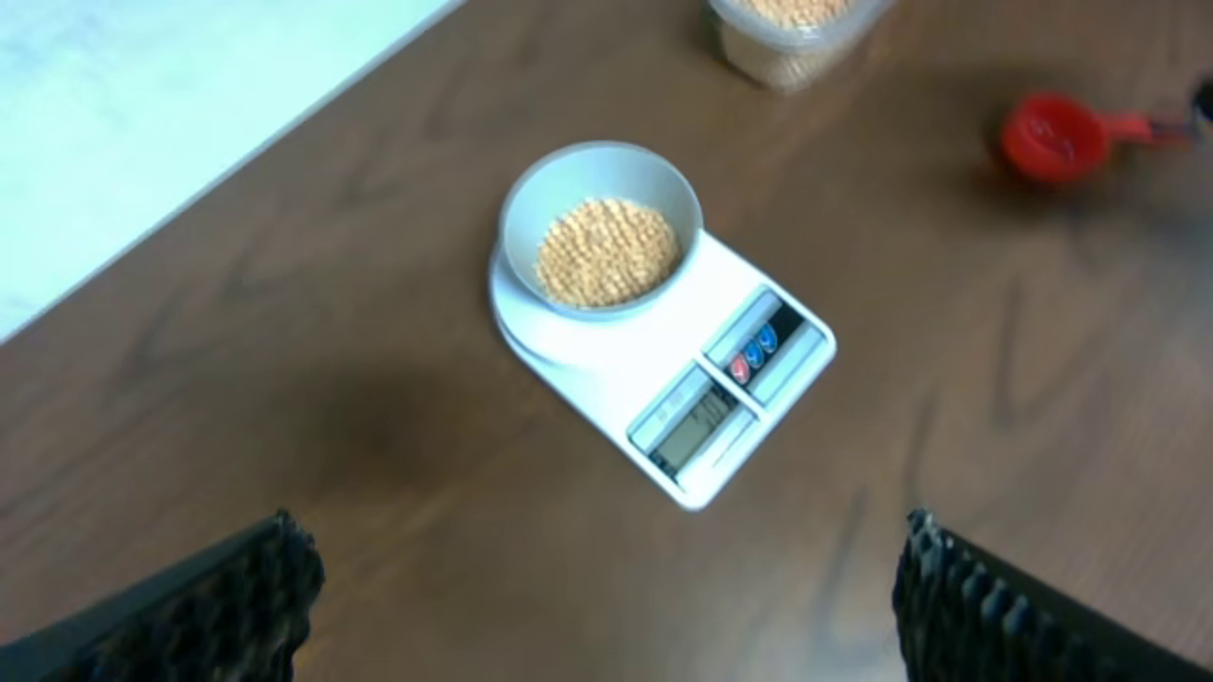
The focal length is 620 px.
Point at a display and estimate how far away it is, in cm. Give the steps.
Position in the image: (688, 436)
Edge pixels: (665, 462), (727, 392)
Span in pixels = √((727 - 665)² + (462 - 392)²) = 94 px
Real span ≈ 6.0 cm
Distance = focal length · real span / span in pixels = 620 · 6.0 / 94 = 39.6 cm
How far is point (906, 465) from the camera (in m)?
0.39
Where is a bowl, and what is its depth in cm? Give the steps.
Position in the image: (592, 169)
Edge pixels: (534, 293), (666, 161)
Span in pixels = √((666 - 534)² + (293 - 161)²) = 187 px
Real span ≈ 11.8 cm
Distance = focal length · real span / span in pixels = 620 · 11.8 / 187 = 39.1 cm
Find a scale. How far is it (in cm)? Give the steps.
Position in the image: (688, 376)
Edge pixels: (575, 408), (719, 242)
Span in pixels = √((719 - 575)² + (408 - 242)²) = 220 px
Real span ≈ 15.4 cm
Distance = focal length · real span / span in pixels = 620 · 15.4 / 220 = 43.4 cm
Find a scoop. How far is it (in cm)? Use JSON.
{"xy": [1058, 139], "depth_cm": 45.5}
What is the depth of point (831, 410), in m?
0.41
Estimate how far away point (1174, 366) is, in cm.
40.3
